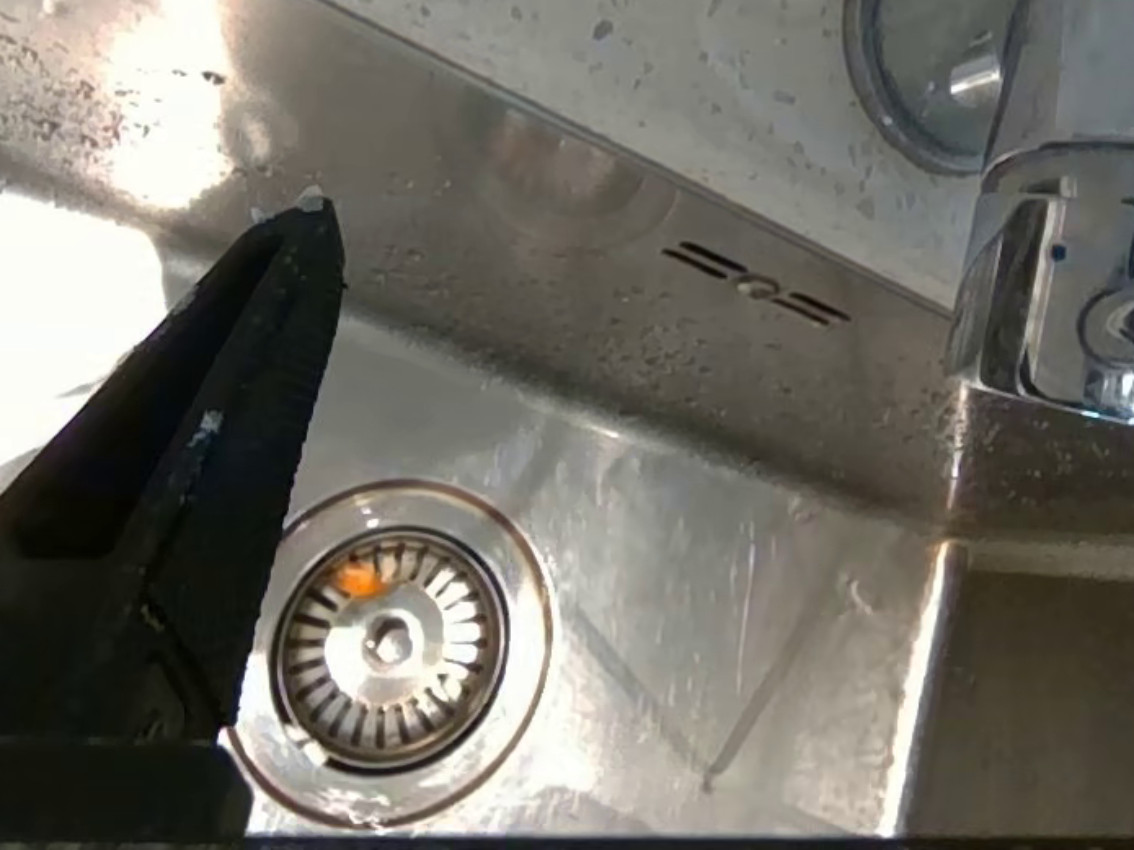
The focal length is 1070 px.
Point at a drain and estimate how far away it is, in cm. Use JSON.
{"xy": [390, 643], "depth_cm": 38.8}
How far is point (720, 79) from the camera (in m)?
0.207
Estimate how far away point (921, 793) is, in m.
0.457
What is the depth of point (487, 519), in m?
0.404
